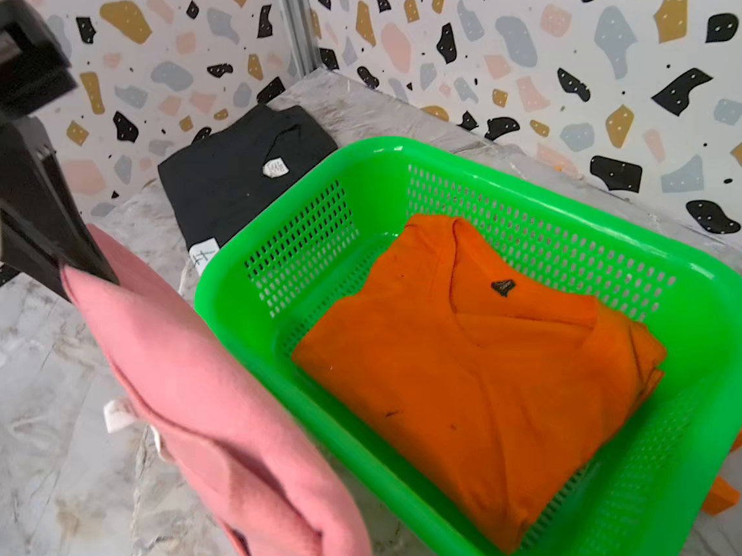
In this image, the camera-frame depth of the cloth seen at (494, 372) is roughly 35 cm.
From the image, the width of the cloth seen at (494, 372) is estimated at 23 cm.
